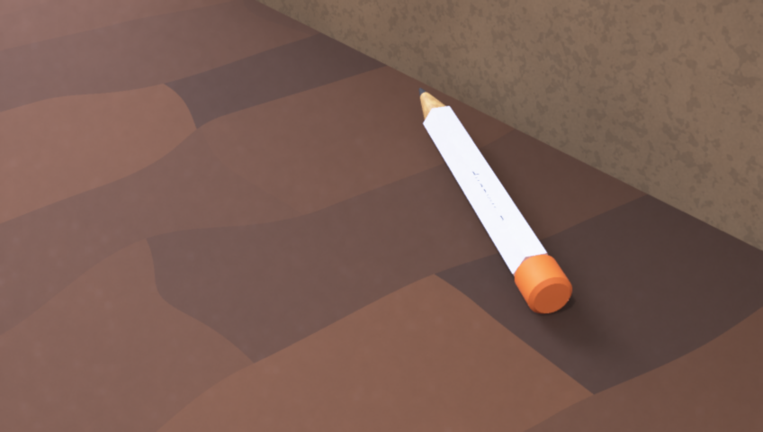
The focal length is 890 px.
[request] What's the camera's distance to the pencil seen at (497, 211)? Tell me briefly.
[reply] I'd estimate 0.218 m.
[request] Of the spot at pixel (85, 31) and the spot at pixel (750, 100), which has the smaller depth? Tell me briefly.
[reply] The spot at pixel (750, 100) is nearer the lens.
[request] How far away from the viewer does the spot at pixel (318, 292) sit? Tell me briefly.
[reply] About 0.210 m.
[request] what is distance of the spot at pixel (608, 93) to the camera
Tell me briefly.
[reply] It's about 0.237 m away.
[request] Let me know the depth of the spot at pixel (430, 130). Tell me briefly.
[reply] Depth: 0.257 m.
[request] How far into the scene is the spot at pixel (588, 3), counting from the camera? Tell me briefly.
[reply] About 0.230 m.
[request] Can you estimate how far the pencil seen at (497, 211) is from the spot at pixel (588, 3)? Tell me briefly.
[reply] It's about 0.061 m.
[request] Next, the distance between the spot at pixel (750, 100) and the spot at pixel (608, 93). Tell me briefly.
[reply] roughly 0.040 m
